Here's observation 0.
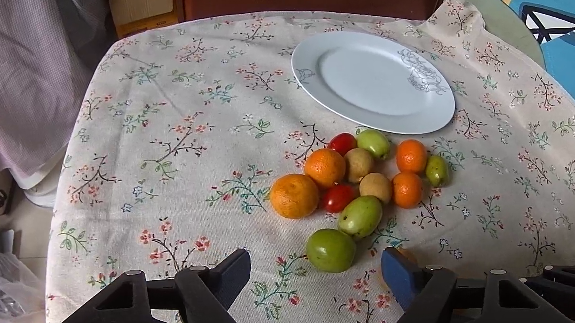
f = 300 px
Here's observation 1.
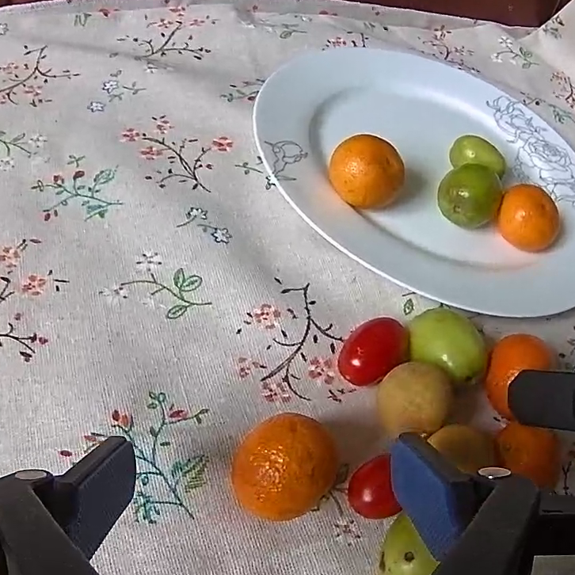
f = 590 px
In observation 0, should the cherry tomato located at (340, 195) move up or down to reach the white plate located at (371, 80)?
up

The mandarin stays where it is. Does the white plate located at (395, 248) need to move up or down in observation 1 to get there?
down

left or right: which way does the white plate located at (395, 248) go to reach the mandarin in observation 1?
left

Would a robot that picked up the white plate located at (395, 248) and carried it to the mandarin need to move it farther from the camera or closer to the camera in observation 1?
closer

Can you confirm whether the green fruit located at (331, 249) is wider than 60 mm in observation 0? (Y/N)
N

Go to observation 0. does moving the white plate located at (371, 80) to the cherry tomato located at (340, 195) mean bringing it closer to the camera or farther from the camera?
closer

